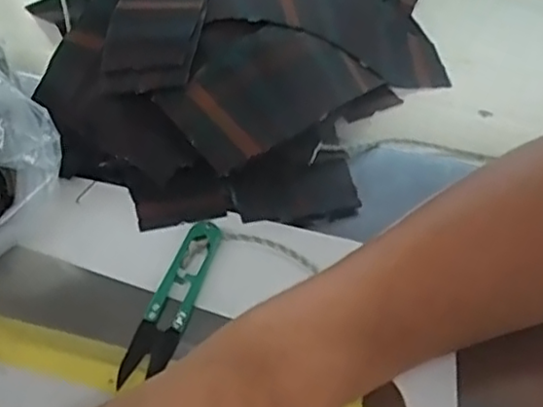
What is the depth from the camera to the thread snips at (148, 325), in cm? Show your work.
Edge pixels: (200, 221), (119, 390)
True size across the view: about 10.0 cm
Apparent size = sqrt((200 - 119)^2 + (390 - 221)^2) = 187 px
Focal length: about 650 px
Distance = focal length * true size / apparent size = 650 * 10.0 / 187 = 34.8 cm
